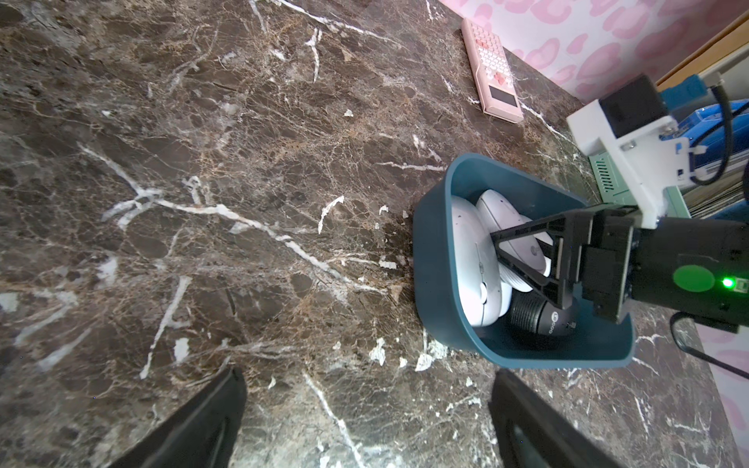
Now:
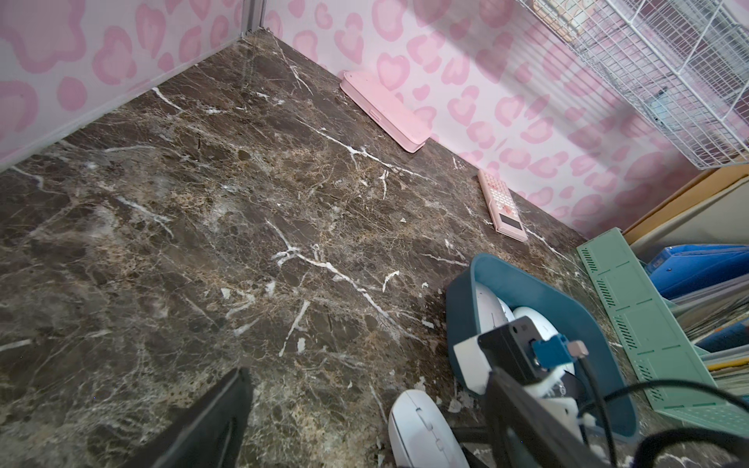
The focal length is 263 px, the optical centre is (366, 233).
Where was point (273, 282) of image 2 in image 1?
[112, 260]
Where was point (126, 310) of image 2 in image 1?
out of view
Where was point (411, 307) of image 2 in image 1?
[364, 246]
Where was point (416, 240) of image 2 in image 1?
[369, 142]
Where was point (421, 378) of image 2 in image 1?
[380, 340]
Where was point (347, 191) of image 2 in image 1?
[248, 73]
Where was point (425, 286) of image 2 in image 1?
[384, 210]
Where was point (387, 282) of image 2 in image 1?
[326, 217]
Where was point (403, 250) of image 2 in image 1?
[349, 161]
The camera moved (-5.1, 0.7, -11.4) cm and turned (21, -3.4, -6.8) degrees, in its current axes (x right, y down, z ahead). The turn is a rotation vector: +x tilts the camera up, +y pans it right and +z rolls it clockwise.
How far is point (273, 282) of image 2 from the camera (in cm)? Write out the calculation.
In image 1: (112, 260)
Lens distortion: small
With the camera's turn undone = (112, 260) rotated by (-21, 3.4, 6.8) degrees = (113, 329)
Parallax in x = 113 - 273 = -160 px
Pixels from centre = 113 - 366 = -253 px
Depth = (focal length × move right - pixels from centre × move ahead) / parallax = (263 × (-5.1) - (-253) × (-11.4)) / (-160) = (-1341.3 - 2884.2) / (-160) = -4225.5 / (-160) = 26.4 cm
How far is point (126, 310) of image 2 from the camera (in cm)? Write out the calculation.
In image 1: out of view, so can't triangulate
Estimated depth ≈ 20.3 cm
